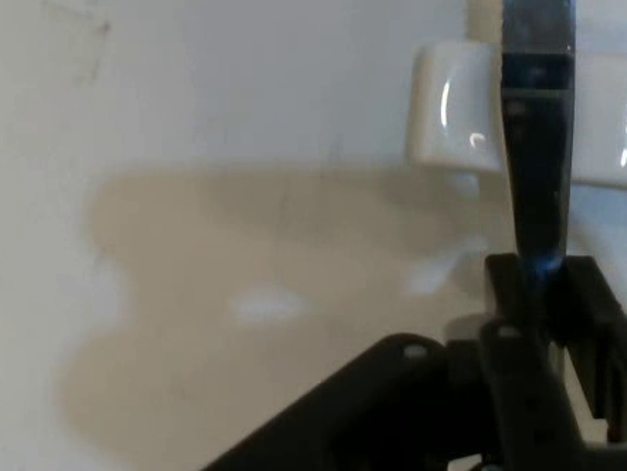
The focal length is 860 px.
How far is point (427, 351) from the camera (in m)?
0.134
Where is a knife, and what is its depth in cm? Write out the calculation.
Pixel: (536, 27)
Opposite edges: (501, 39), (575, 39)
Size in pixels = 575 - 501 = 74 px
Real size ≈ 1.3 cm
Depth = focal length * real size / size in pixels = 860 * 1.3 / 74 = 15.1 cm
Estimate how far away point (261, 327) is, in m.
0.224
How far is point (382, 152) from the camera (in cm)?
22.2
